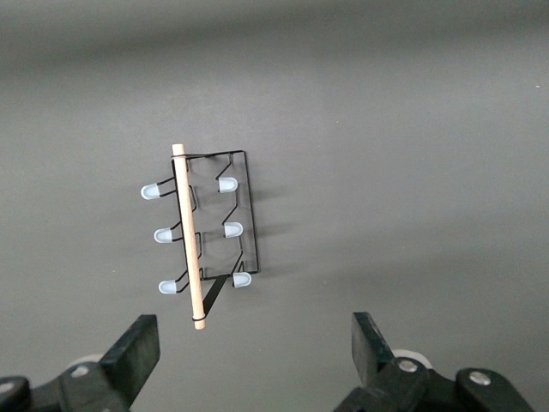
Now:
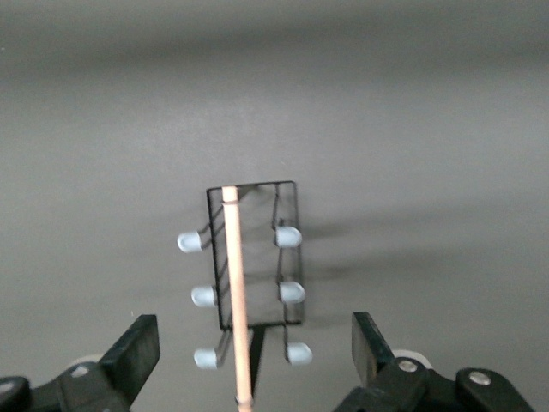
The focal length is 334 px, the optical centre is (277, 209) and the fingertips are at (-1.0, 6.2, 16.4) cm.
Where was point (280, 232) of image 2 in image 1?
[220, 180]
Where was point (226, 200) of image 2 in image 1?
[176, 154]
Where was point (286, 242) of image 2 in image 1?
[227, 189]
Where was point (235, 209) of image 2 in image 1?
[183, 162]
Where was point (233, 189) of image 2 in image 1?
[181, 145]
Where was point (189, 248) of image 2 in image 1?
[150, 197]
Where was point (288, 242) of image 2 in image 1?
[229, 189]
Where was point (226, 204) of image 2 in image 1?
[175, 157]
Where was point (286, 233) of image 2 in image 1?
[225, 182]
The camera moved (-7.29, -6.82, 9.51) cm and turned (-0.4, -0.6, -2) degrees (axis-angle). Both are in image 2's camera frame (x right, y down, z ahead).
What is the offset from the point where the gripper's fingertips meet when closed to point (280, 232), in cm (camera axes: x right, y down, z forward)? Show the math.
In image 1: (220, 180)
Lens distortion: small
Corrected for the turn = (220, 180) rotated by (0.4, 0.6, 2) degrees = (225, 176)
Parallax in y = 176 - 232 = -56 px
Pixels from centre = 176 - 209 = -33 px
Depth = (focal length × move down - pixels from centre × move ahead) / parallax = (334 × (-6.82) - (-33) × 9.51) / (-56) = (-2277.88 - (-313.83)) / (-56) = -1964.05 / (-56) = 35.1 cm
Right of the camera = (x - centre x) × depth / focal length = (280 - 277) × 35.1 / 334 = 0.3 cm
Down from the camera = (y - centre y) × depth / focal length = (232 - 209) × 35.1 / 334 = 2.4 cm
From the fingertips = (right, down, depth) - fingertips = (0.3, 2.4, 35.1) - (-1.0, 6.2, 16.4) = (1.3, -3.8, 18.7) cm
Between the fingers? no
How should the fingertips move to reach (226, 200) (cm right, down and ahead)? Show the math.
In image 1: (176, 154)
Lens distortion: small
Corrected for the turn = (176, 154) rotated by (0.4, 0.6, 2) degrees = (182, 148)
Parallax in y = 148 - 200 = -52 px
Pixels from centre = 148 - 209 = -61 px
Depth = (focal length × move down - pixels from centre × move ahead) / parallax = (334 × (-6.82) - (-61) × 9.51) / (-52) = (-2277.88 - (-580.11)) / (-52) = -1697.77 / (-52) = 32.6 cm
Right of the camera = (x - centre x) × depth / focal length = (226 - 277) × 32.6 / 334 = -5.0 cm
Down from the camera = (y - centre y) × depth / focal length = (200 - 209) × 32.6 / 334 = -0.9 cm
From the fingertips = (right, down, depth) - fingertips = (-5.0, -0.9, 32.6) - (-1.0, 6.2, 16.4) = (-4.0, -7.1, 16.2) cm
Between the fingers? no
